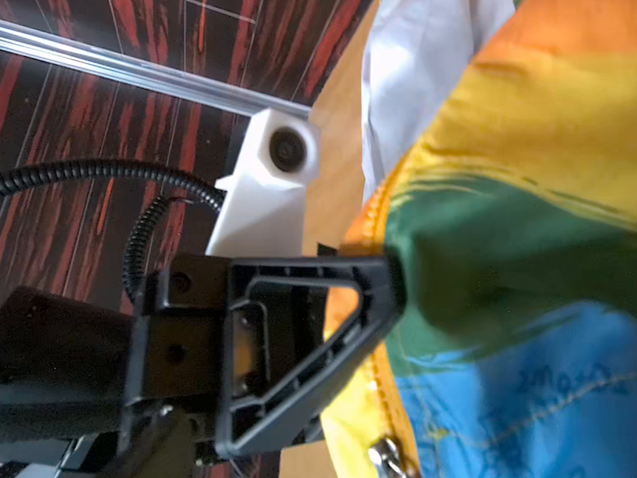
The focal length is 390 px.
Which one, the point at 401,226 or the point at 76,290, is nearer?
the point at 401,226

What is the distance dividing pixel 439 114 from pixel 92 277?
75.6 centimetres

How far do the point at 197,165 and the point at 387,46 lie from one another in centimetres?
62.8

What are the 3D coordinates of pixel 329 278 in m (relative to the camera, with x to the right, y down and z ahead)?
(0.005, 0.012, 0.127)

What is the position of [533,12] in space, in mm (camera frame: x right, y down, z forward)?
(78, -76, 123)

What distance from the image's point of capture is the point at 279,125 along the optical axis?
183 mm

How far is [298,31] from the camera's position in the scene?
667 millimetres

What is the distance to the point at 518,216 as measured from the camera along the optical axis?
10.4 cm

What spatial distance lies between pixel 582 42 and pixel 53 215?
83.2cm

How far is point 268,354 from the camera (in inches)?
5.60

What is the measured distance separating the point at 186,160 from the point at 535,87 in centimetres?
80.2

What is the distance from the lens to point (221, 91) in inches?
33.65

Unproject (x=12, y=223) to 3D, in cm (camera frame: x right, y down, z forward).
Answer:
(-50.3, -2.9, 72.1)

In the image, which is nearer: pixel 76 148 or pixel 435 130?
pixel 435 130

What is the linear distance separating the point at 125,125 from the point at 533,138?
0.85m

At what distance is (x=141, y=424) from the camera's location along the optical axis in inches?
5.47

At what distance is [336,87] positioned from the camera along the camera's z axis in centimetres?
67.9

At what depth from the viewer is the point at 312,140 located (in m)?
0.19

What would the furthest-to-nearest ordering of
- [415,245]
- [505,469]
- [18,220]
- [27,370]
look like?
[18,220] → [27,370] → [415,245] → [505,469]

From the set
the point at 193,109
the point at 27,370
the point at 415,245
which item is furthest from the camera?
the point at 193,109

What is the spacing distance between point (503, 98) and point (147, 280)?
142 millimetres

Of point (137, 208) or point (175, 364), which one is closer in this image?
point (175, 364)

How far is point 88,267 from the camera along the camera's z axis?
74.1 cm
